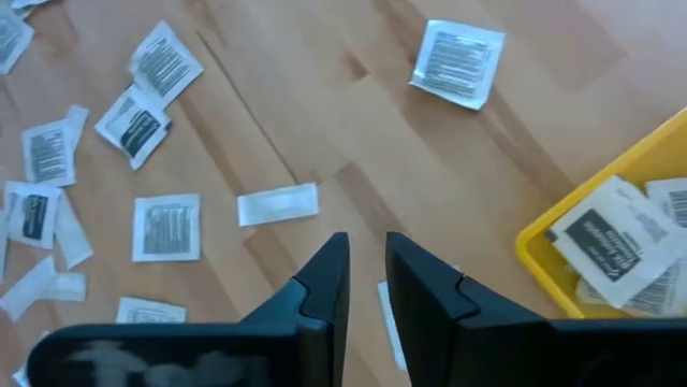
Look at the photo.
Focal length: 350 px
- Suppose the white square packet at pixel (x=618, y=241) gets bumped leftward in the photo. Does that move it toward the centre?
- yes
- Suppose the robot spins its wrist half a turn around the camera's viewing axis. Would the white square packet at pixel (x=618, y=241) then appear right or left of the narrow plain white strip at pixel (x=284, y=203)?
- left
